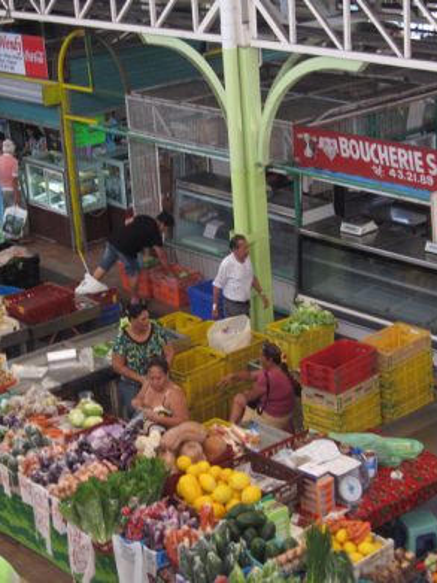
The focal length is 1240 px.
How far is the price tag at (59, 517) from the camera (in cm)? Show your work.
Opposite edges: (52, 495), (62, 534)
Actual size ~ 30.9 cm
Apparent size = sqrt((62 - 52)**2 + (534 - 495)**2) = 40 px
Distance from the camera = focal length * actual size / apparent size = 1240 * 30.9 / 40 = 957.9 cm
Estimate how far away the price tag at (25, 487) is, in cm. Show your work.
Opposite edges: (19, 472), (31, 506)
Actual size ~ 29.0 cm
Apparent size = sqrt((31 - 19)**2 + (506 - 472)**2) = 36 px
Distance from the camera = focal length * actual size / apparent size = 1240 * 29.0 / 36 = 998.9 cm
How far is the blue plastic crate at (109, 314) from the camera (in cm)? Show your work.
Opposite edges: (99, 315), (122, 315)
Actual size ~ 26.7 cm
Apparent size = 122 - 99 = 23 px
Distance from the camera = focal length * actual size / apparent size = 1240 * 26.7 / 23 = 1439.5 cm
